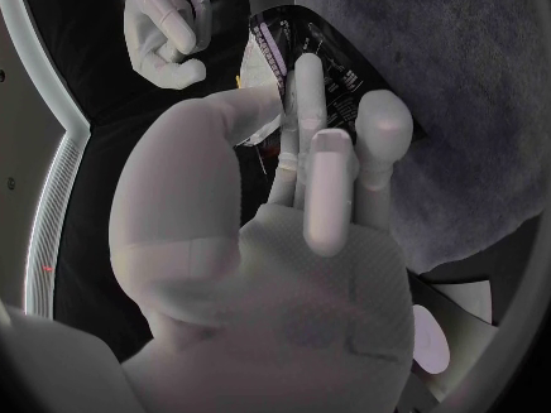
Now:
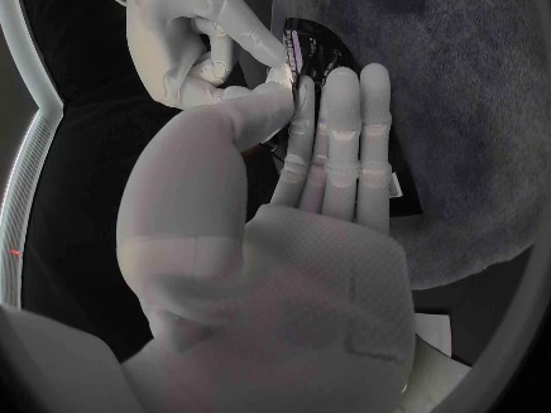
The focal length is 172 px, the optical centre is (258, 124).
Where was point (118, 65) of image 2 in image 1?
[140, 81]
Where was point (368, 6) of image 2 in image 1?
out of view
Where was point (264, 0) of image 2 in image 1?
out of view
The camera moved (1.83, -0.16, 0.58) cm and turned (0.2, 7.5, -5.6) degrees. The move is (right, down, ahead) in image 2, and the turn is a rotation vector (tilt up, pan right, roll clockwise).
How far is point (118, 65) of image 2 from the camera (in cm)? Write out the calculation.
Match in image 1: (140, 81)
Lens distortion: too large to triangulate
Depth by eye: about 91.1 cm
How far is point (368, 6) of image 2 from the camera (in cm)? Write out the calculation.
Match in image 1: out of view, so can't triangulate
Depth by eye: about 9.1 cm
